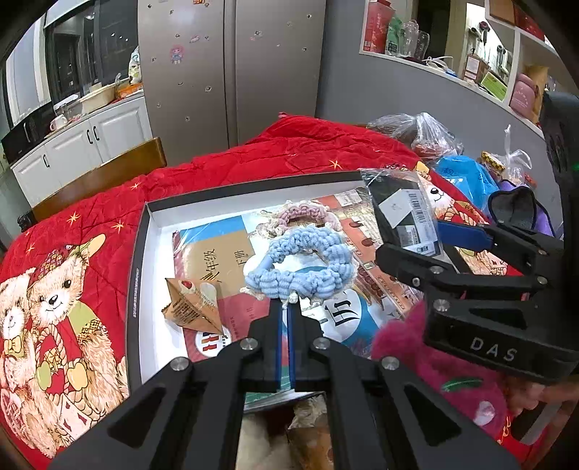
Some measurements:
Q1. Is the books at column 214, row 253 at less than 10 cm from the camera?
A1. No

Q2. How far does the box at column 135, row 275 lie from the point of view of this shot?
A2. 15.6 cm

Q3. In three-dimensional space, how far apart are point column 223, row 326 and the books at column 214, row 253?
A3. 7.4 cm

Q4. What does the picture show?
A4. A black robotic gripper reaches over a white tray with a black rim holding colorful books, knitted rings and a folded paper piece, on a table with a red holiday cloth.

Q5. Estimate the distance between the camera and the paper wedge at column 192, row 304.
A5. 13.9 cm

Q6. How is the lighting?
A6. bright and even

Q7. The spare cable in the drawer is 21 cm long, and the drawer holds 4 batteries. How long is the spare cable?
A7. 21 cm

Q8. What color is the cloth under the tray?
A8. red

